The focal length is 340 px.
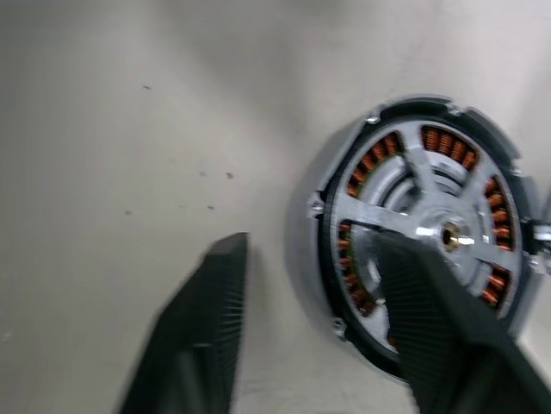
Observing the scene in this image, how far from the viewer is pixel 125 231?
0.105 m

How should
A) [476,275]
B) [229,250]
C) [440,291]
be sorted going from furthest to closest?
1. [476,275]
2. [229,250]
3. [440,291]

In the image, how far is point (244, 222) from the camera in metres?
0.116

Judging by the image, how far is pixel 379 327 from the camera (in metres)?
0.105

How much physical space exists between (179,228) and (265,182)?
3.3 cm

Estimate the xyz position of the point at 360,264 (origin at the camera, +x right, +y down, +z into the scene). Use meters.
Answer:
(0.028, 0.018, 0.110)

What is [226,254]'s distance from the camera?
0.092 metres

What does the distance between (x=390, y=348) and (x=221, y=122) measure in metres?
0.091

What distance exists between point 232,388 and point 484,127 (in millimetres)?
120

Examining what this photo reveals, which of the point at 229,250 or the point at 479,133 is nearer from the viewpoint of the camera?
the point at 229,250

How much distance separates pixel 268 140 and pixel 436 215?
6.4 cm

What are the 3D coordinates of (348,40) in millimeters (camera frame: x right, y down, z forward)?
(31, -68, 139)

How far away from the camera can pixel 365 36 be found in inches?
5.61

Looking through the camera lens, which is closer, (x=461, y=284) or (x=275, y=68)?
(x=461, y=284)

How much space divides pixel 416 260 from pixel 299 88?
0.081 metres

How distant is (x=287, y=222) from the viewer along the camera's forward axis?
0.120m

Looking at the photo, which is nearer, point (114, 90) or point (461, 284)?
point (461, 284)

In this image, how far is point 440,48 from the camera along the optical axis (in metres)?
0.156

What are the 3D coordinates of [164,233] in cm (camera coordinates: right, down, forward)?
(-3.4, 0.8, 10.9)

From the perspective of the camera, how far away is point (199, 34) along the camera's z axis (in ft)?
0.385

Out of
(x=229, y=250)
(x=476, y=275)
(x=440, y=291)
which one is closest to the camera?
(x=440, y=291)

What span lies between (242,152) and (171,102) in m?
0.029

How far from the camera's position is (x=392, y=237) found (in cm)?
8.9
